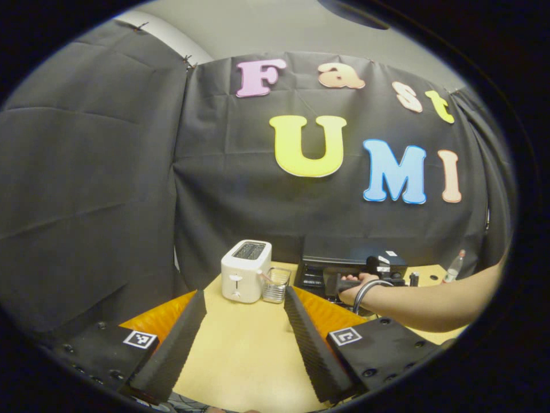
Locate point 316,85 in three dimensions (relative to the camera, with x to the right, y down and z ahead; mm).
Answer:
(251, -690, 729)

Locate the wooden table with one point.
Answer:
(246, 350)

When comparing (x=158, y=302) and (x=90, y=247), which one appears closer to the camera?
(x=90, y=247)

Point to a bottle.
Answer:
[454,267]

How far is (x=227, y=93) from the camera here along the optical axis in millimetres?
782

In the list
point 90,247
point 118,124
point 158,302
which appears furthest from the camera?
point 158,302

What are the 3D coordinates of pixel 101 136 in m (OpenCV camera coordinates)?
(-0.575, -0.289, 0.370)

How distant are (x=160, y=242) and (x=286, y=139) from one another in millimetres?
791

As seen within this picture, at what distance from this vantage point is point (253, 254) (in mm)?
592

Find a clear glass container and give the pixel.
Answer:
(276, 285)

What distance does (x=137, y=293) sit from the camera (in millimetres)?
540

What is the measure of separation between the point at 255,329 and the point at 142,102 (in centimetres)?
105.0

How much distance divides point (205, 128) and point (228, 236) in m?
0.643

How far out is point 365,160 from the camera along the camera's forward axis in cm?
73.6

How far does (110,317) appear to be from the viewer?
367mm

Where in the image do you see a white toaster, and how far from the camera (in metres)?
(246, 269), 0.509 metres

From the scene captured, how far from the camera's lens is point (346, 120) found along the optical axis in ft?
2.385

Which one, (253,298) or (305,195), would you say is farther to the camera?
(305,195)

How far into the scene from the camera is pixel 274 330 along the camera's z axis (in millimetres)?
410

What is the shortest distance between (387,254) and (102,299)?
103.7cm

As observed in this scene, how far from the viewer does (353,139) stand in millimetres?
734

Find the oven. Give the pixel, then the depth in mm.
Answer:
(332,267), 489 mm
